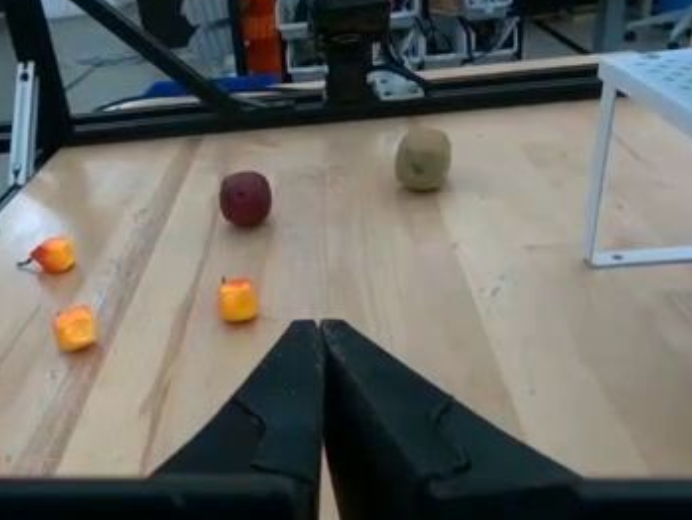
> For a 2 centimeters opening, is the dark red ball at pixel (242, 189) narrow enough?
No
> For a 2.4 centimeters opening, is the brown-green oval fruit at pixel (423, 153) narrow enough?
No
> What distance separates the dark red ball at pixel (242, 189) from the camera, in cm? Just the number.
52.3
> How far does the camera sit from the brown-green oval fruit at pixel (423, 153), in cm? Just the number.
54.2
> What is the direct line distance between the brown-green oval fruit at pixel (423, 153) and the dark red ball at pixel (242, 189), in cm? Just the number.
15.7
